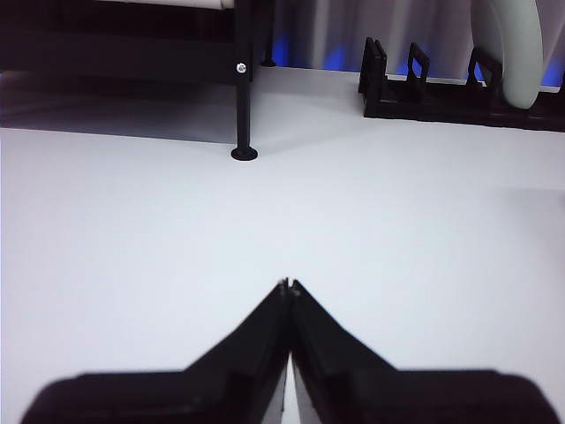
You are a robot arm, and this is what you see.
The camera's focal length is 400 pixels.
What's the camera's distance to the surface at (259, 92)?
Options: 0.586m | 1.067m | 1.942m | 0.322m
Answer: 0.586m
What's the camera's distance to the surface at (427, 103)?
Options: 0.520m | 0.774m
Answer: 0.520m
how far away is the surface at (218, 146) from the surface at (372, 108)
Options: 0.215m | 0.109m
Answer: 0.215m
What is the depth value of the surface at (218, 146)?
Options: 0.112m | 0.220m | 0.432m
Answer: 0.432m
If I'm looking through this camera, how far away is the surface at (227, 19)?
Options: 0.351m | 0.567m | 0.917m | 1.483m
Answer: 0.351m
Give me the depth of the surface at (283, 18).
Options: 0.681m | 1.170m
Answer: 0.681m
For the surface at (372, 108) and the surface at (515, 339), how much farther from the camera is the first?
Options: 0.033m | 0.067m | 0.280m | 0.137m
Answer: 0.280m
